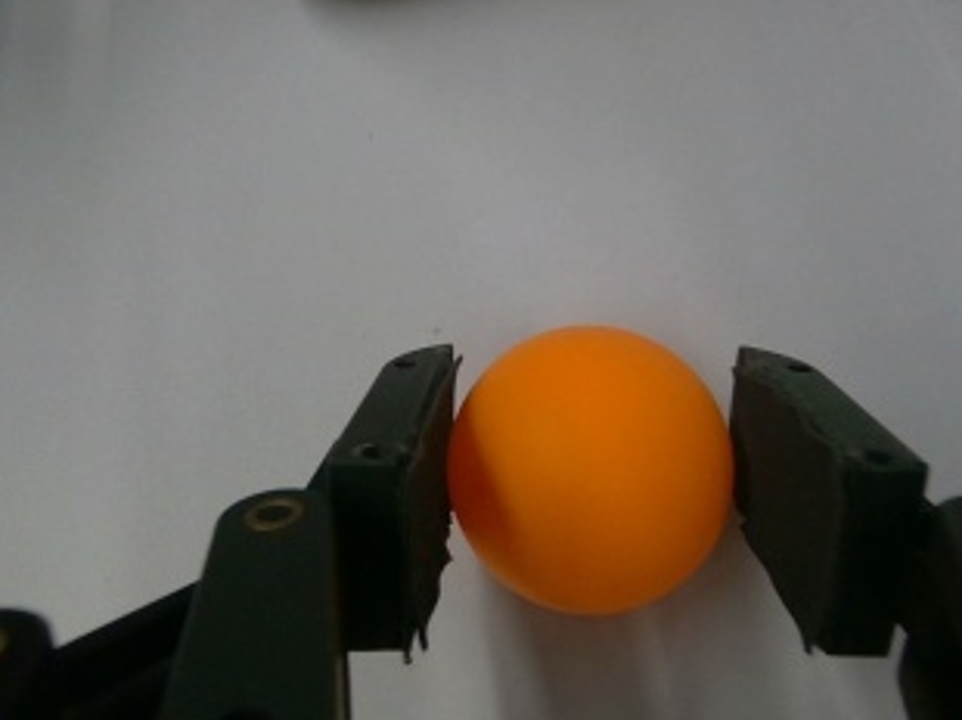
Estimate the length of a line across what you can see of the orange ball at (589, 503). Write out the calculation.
Real span ≈ 3.6 cm
Opposite edges: (589, 327), (589, 612)
Apparent span = 612 - 327 = 285 px
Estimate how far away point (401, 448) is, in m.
0.07
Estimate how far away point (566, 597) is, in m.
0.08
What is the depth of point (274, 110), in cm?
16.0
